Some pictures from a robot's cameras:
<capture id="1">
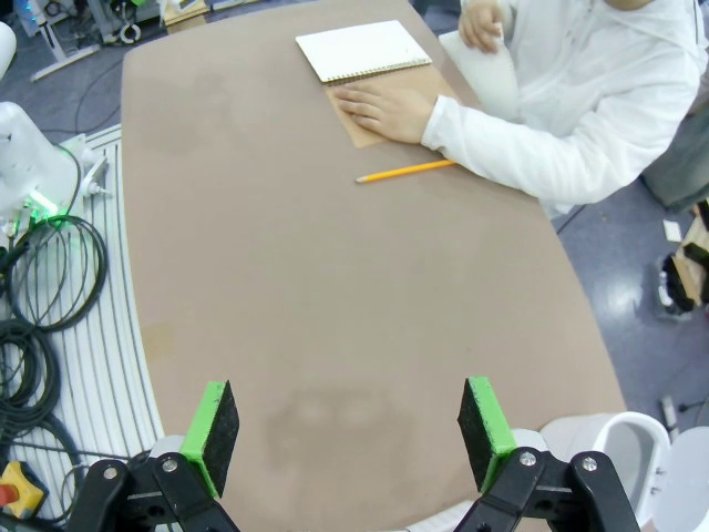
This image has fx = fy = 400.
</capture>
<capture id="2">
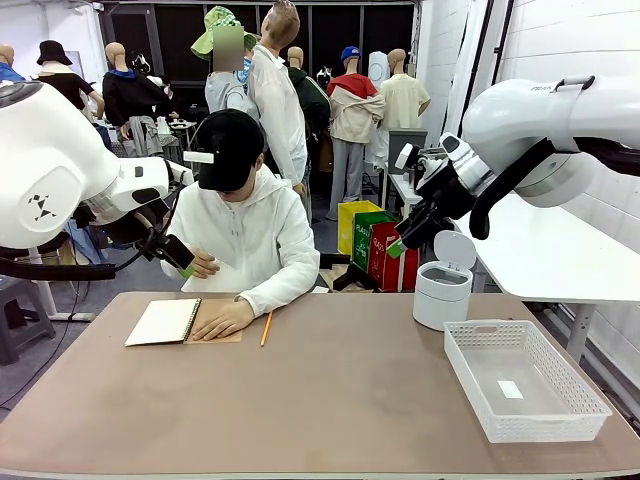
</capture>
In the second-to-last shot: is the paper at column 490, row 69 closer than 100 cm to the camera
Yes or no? yes
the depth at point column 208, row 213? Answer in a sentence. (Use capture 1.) Point column 208, row 213 sits about 52.0 cm away.
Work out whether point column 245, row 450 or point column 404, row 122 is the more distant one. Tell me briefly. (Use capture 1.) Farther: point column 404, row 122
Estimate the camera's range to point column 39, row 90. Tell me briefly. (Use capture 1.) Maybe 165.3 cm.
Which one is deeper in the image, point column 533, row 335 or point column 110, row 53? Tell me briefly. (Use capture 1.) point column 110, row 53
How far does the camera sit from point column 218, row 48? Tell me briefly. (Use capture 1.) Roughly 63.3 cm.
